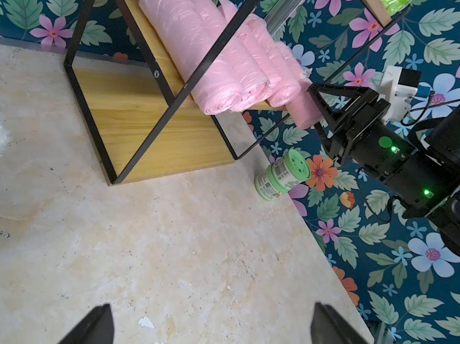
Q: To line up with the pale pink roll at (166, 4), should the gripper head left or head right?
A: Left.
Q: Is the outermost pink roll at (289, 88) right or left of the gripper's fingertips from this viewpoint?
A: Right.
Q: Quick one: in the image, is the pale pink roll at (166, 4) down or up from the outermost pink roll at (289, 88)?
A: Up.
